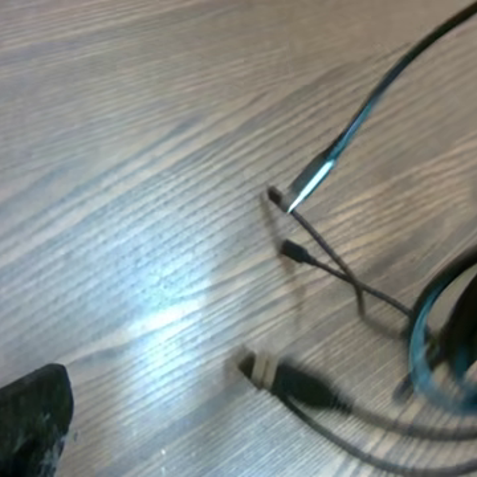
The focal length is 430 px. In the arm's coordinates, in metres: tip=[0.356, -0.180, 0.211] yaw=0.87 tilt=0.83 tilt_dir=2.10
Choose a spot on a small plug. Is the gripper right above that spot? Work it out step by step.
Small plug: at (276, 376)
Going straight down, the gripper lands at: (174, 380)
Gap right in the image ~ 0.073 m
Gap up in the image ~ 0.003 m
Image right, in the arm's axes = (cos(yaw), sin(yaw)) = (cos(0.87), sin(0.87)) = (0.645, 0.764)
Image up, in the arm's axes = (-sin(yaw), cos(yaw)) = (-0.764, 0.645)
Move = gap right * image right + gap up * image up = 0.073 * (0.645, 0.764) + 0.003 * (-0.764, 0.645) = (0.045, 0.058) m
Goal = tip + move = (0.356, -0.180) + (0.045, 0.058) = (0.401, -0.122) m
Length of the move = sqrt(0.045**2 + 0.058**2) = 0.073 m
Lined up (within 0.02 m)? 0.073 >= 0.02, so no
